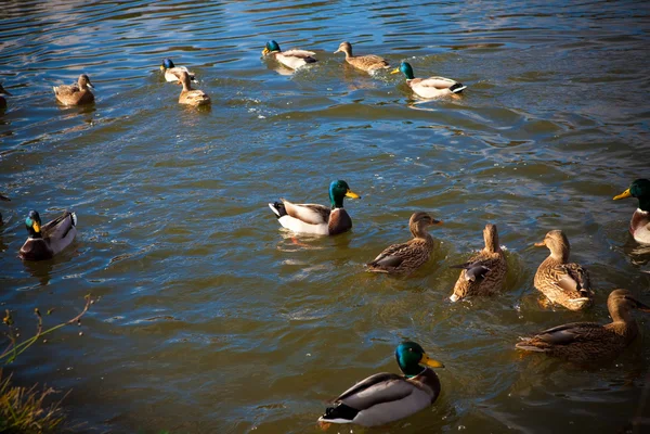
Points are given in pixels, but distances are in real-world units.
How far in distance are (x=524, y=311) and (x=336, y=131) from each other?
5808 mm

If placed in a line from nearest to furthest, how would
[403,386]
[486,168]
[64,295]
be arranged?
[403,386]
[64,295]
[486,168]

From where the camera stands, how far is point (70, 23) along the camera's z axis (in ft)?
71.5

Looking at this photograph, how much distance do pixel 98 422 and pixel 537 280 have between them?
4374 millimetres

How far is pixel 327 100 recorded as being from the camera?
525 inches

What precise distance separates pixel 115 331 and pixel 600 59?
10.7 m

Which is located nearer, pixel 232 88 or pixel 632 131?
pixel 632 131

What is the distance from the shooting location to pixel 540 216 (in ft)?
28.1

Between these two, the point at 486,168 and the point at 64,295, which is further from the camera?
the point at 486,168

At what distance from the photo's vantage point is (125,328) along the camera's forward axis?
23.0 ft

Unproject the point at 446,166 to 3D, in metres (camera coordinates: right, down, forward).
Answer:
(1.76, -0.73, 10.14)

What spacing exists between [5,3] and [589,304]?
2507 cm

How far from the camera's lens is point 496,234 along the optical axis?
24.7 ft

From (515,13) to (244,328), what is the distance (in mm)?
13897

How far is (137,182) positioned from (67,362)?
169 inches

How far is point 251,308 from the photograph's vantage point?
23.7ft

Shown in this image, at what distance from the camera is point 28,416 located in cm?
456

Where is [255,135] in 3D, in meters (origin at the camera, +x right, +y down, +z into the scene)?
(-1.17, -1.37, 11.77)

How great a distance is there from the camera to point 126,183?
10375 millimetres

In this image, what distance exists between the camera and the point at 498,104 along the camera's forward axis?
12.2 metres

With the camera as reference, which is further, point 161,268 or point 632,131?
point 632,131

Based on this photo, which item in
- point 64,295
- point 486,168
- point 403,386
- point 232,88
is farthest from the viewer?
point 232,88

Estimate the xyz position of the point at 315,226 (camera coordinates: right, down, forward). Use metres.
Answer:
(-0.12, 0.12, 8.79)
